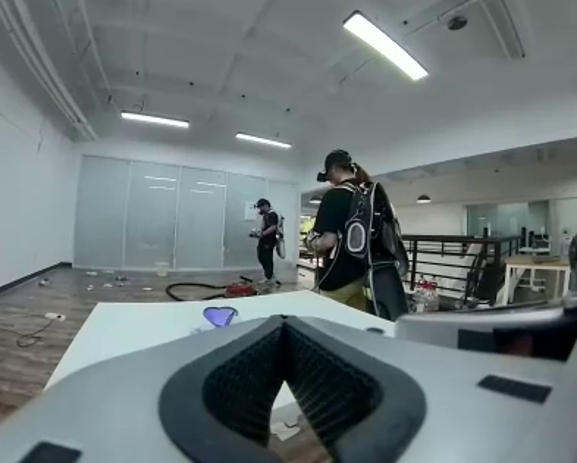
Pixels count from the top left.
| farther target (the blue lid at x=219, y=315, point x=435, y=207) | Point x=435, y=207. |
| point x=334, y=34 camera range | 2.3 m. |
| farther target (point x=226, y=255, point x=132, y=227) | Point x=226, y=255. |
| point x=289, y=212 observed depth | 5.8 m. |
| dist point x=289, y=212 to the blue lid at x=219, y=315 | 5.2 m. |
